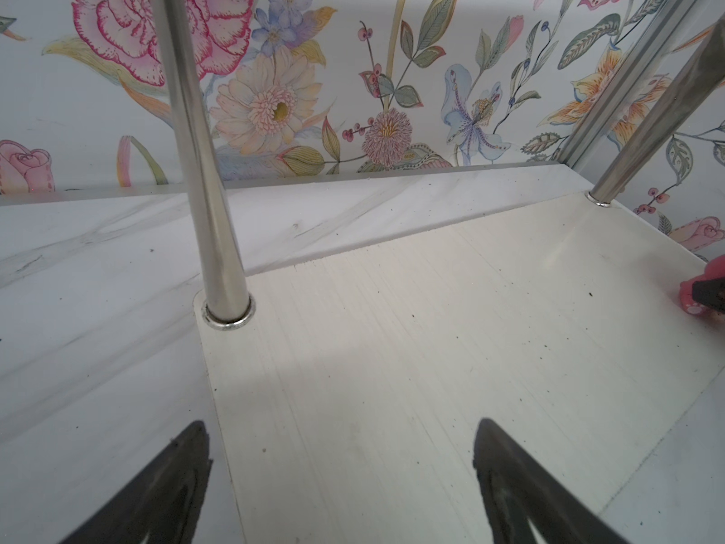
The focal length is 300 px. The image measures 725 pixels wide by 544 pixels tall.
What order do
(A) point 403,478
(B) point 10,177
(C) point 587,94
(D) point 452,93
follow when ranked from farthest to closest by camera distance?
(C) point 587,94 → (D) point 452,93 → (B) point 10,177 → (A) point 403,478

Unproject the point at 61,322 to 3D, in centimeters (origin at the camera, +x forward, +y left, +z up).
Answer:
(21.9, 23.0, -3.6)

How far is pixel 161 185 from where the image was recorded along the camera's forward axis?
1.209 ft

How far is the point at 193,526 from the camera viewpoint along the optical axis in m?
0.083

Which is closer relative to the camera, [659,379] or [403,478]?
[403,478]

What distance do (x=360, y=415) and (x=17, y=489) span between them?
0.193 meters

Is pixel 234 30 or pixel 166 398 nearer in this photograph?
pixel 166 398

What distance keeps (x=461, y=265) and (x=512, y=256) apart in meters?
0.061

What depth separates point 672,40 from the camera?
54.4 centimetres

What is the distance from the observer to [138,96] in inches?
12.06

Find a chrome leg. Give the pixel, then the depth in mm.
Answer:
(214,188), 126 mm

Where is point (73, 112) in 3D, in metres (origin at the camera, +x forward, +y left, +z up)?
(0.290, 0.298, 0.153)

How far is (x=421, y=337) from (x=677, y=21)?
71.5cm

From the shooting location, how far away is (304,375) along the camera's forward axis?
6.79 inches

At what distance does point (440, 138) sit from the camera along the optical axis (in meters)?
0.542

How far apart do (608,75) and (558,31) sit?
0.186 meters

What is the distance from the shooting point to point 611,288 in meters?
0.292

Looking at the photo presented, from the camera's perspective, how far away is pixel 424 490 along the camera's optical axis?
0.151 metres
